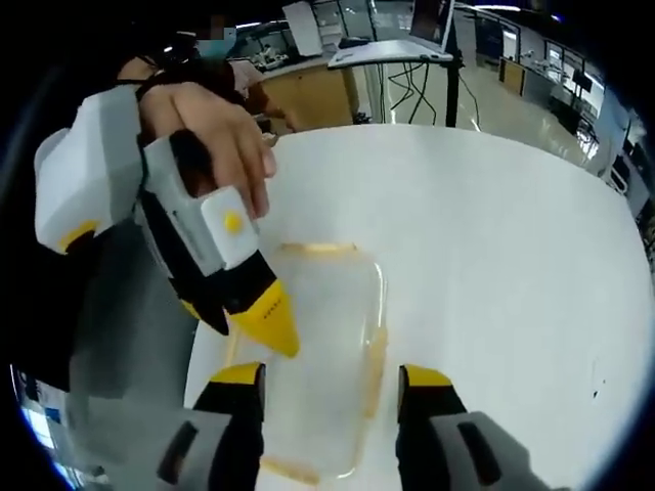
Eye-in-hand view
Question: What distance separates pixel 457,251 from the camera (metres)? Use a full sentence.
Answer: Pixel 457,251 appears at a camera distance of 0.217 m.

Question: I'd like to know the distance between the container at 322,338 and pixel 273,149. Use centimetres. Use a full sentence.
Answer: The straight-line distance between the container at 322,338 and pixel 273,149 is 39.3 cm.

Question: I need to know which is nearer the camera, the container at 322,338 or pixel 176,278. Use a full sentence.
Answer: Of pixel 176,278 and the container at 322,338, the one nearer the lens is pixel 176,278.

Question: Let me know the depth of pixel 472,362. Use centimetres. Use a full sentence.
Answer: From the lens, pixel 472,362 is about 16.0 cm away.

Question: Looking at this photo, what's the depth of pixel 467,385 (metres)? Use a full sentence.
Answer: From the lens, pixel 467,385 is about 0.151 m away.

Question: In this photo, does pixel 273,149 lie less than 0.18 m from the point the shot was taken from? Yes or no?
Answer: no

